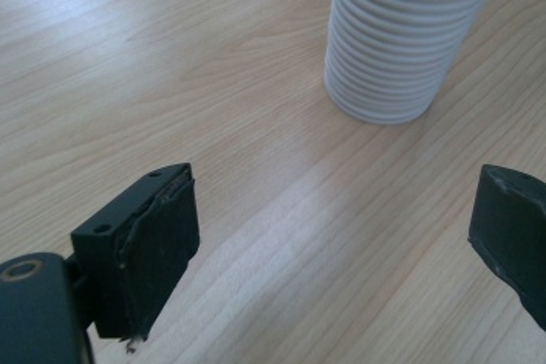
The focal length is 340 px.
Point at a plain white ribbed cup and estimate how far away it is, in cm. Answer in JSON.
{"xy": [395, 39], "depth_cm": 15.3}
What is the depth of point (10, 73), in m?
0.209
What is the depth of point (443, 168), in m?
0.192
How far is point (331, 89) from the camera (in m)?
0.205
